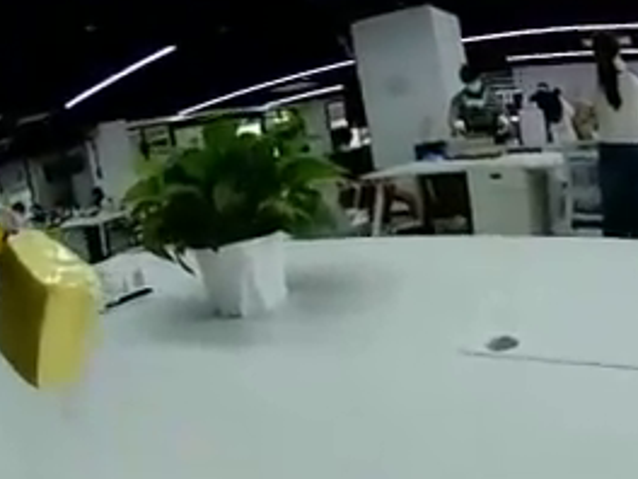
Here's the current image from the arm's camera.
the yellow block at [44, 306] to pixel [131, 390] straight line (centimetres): 40.1
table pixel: [549, 475]
